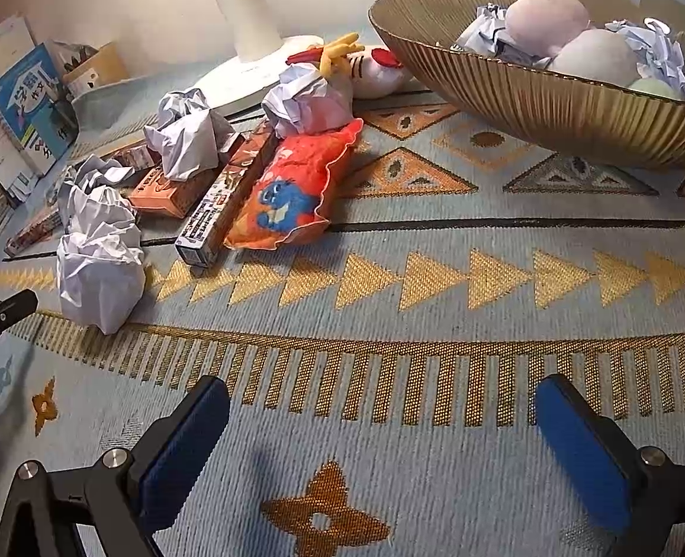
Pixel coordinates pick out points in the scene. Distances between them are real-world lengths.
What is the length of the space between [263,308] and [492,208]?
11.3 centimetres

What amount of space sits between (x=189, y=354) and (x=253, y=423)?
0.05 m

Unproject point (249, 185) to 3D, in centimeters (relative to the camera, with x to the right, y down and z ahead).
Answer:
(-5.4, -5.3, 20.1)

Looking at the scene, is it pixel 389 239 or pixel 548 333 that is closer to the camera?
pixel 548 333

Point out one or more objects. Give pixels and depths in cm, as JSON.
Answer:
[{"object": "gold ribbed bowl", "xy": [584, 120], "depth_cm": 9.6}, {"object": "woven mat", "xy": [436, 327], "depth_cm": 13.1}]

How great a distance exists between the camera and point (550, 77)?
0.09 metres

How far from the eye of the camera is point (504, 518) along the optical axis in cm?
8.6

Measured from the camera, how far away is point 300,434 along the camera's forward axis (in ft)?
0.40

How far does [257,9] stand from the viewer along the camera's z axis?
0.29 metres

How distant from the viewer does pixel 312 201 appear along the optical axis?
6.38 inches

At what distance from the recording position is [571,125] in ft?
0.34

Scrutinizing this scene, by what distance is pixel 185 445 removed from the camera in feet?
0.27

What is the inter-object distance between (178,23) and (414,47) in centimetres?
44.2

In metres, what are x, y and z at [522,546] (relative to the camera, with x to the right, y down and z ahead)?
(0.052, 0.083, 0.078)

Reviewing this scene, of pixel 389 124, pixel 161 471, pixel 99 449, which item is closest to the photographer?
pixel 161 471

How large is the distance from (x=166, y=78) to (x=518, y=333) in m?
0.55

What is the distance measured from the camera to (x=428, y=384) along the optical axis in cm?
11.9
